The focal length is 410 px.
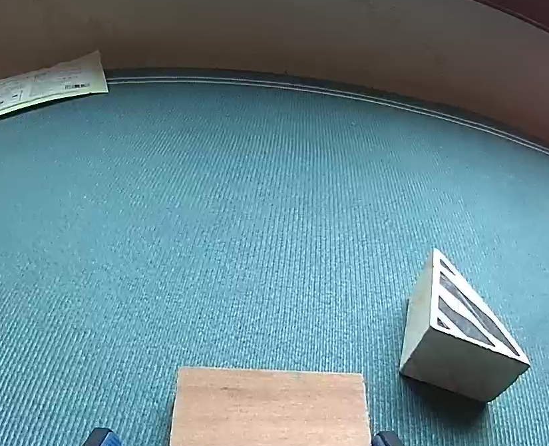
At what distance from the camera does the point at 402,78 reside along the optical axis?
0.392 meters

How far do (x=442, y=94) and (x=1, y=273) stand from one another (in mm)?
415

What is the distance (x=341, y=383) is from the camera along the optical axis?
0.118 meters

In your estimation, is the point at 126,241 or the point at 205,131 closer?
the point at 126,241

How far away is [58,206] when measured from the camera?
0.643 ft

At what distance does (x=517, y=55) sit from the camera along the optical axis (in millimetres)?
361

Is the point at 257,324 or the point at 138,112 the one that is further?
the point at 138,112

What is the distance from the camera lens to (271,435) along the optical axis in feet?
0.338

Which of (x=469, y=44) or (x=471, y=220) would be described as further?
(x=469, y=44)

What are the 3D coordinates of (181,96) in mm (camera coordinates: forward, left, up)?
(315, 72, 105)

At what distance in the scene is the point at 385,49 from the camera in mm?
379

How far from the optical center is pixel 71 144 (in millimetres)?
248

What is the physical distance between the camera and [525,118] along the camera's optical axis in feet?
1.296

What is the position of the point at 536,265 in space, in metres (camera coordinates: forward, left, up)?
(0.206, -0.155, -0.015)

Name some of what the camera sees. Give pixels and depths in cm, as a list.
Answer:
- paper sheet [32, 91]: 31.2 cm
- wooden block [269, 417]: 10.7 cm
- striped white wedge [461, 337]: 11.9 cm

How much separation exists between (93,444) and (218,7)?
0.389 metres

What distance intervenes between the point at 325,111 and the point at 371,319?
200 mm

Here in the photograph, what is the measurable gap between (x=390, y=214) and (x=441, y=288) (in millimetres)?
87
